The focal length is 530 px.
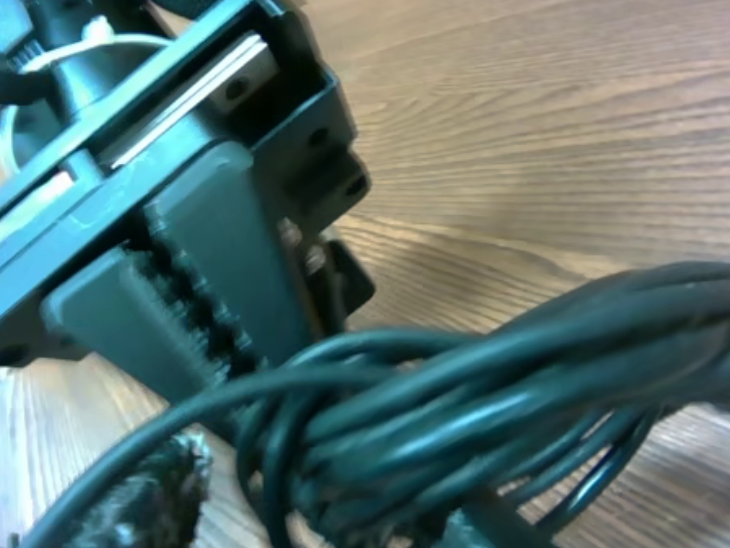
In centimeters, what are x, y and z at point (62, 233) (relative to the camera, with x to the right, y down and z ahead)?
(-5.7, -0.8, 9.5)

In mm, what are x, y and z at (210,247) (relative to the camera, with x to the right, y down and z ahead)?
(-28, -5, 94)

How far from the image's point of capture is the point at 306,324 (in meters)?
0.097

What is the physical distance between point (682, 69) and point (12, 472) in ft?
2.209

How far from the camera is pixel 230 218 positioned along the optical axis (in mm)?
94

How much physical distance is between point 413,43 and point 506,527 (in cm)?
52.8

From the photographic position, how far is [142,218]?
0.097 meters

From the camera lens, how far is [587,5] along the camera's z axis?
0.386 m

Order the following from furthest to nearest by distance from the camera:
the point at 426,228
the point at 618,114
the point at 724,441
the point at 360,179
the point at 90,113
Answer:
the point at 426,228, the point at 618,114, the point at 724,441, the point at 360,179, the point at 90,113

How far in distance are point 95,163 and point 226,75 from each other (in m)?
0.032

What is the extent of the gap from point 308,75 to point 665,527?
187mm

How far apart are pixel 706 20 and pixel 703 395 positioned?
308 mm

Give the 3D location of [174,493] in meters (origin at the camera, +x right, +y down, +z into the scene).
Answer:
(-0.026, 0.030, 0.070)

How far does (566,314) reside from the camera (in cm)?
8.1

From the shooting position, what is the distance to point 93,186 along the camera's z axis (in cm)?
9.6

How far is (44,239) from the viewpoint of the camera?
95mm

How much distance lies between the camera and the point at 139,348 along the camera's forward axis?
0.095 m

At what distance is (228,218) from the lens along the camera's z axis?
0.094 meters

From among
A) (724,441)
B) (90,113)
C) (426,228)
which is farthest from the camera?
(426,228)

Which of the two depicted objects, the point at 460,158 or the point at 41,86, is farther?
the point at 460,158

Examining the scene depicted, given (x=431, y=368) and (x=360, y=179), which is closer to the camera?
(x=431, y=368)

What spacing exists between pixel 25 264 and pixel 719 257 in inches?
9.86

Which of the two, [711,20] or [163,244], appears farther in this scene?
[711,20]
